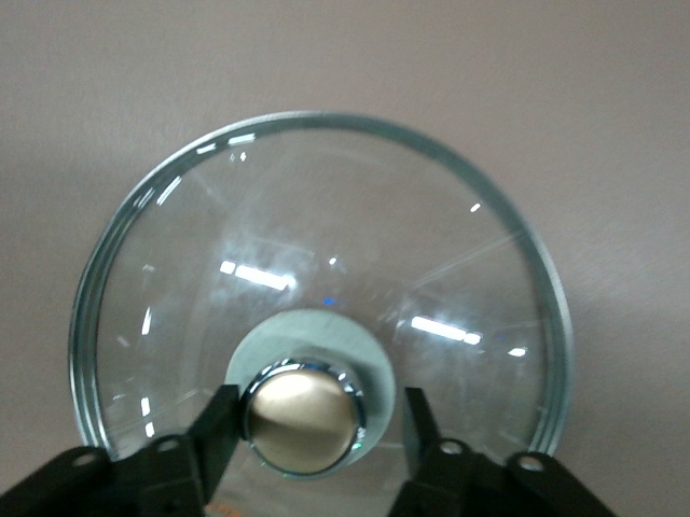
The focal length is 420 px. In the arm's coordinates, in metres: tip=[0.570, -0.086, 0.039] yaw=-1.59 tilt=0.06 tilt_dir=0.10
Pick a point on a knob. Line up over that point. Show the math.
Knob: at (302, 418)
Spot straight below the gripper: (322, 420)
Gap right in the image ≈ -0.006 m
Gap up in the image ≈ 0.009 m
Image right, in the arm's axes = (cos(yaw), sin(yaw)) = (cos(-1.59), sin(-1.59)) = (-0.019, -1.000)
Image up, in the arm's axes = (-sin(yaw), cos(yaw)) = (1.000, -0.019)
Move = gap right · image right + gap up · image up = -0.006 · (-0.019, -1.000) + 0.009 · (1.000, -0.019) = (0.009, 0.006) m
New position = tip + move = (0.570, -0.086) + (0.009, 0.006) = (0.579, -0.080) m
Length of the move = √(0.009² + 0.006²) = 0.011 m
Lined up already (within 0.02 m)? 0.011 < 0.02, so yes
